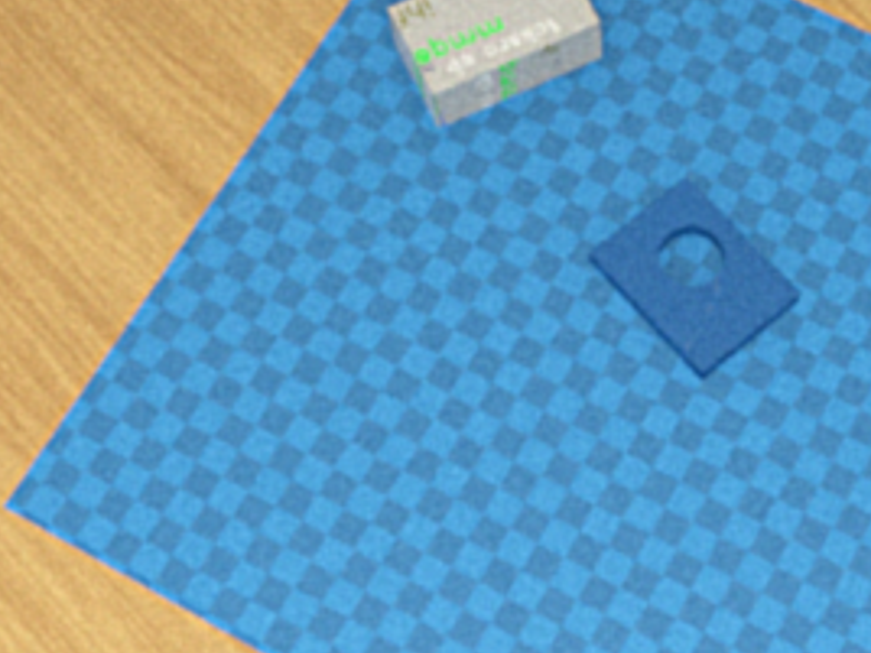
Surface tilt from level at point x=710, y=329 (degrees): 0
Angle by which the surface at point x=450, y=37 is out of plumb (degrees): 90
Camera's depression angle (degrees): 68
